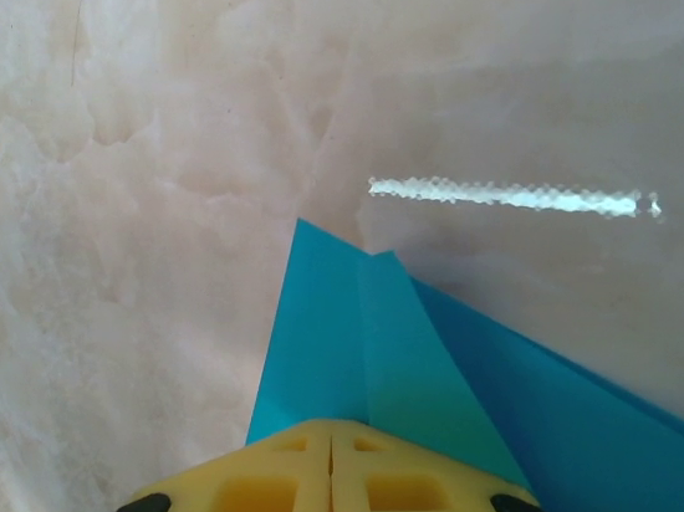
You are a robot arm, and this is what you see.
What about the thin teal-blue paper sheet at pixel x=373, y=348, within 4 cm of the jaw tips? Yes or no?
yes
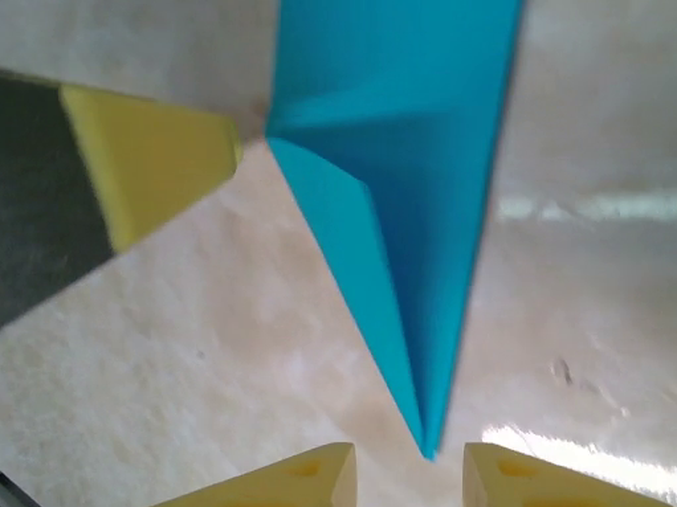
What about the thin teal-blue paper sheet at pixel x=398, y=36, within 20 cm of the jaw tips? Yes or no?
yes
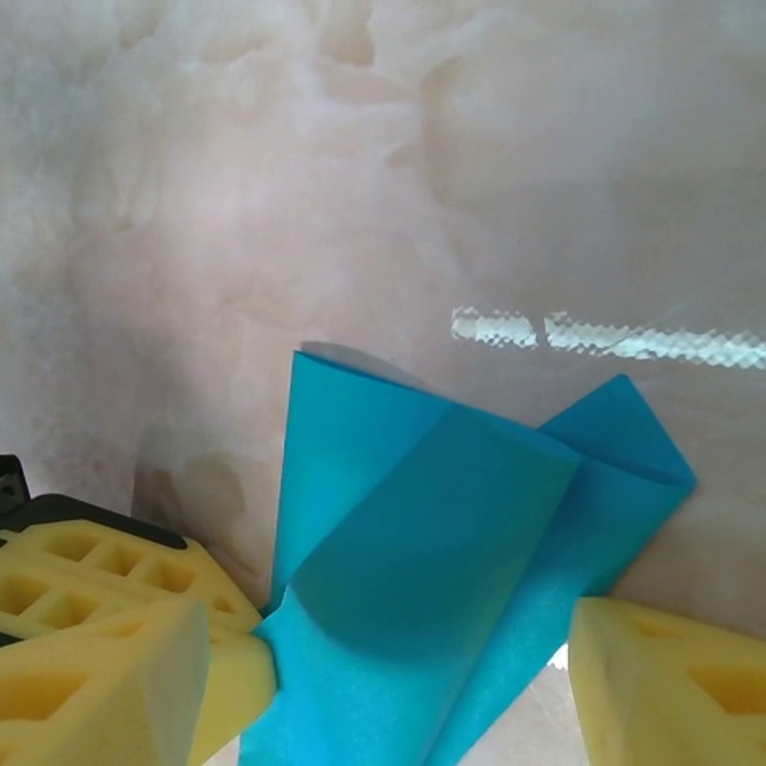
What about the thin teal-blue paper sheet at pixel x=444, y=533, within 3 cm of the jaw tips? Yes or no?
yes
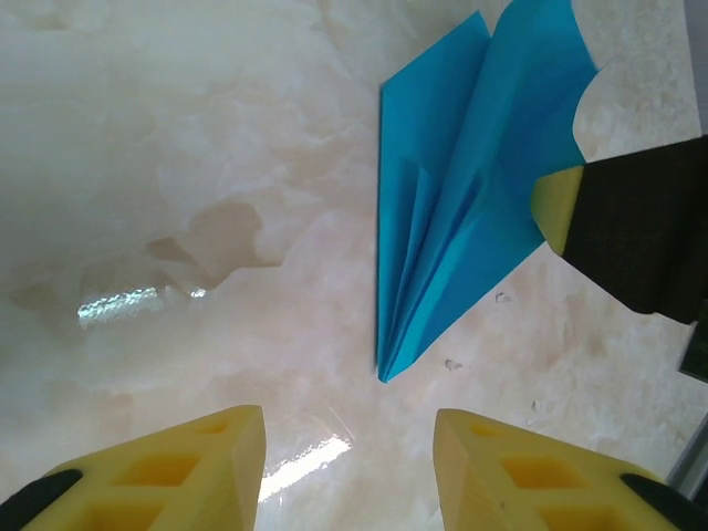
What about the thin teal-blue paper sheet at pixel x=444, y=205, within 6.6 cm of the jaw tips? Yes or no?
no
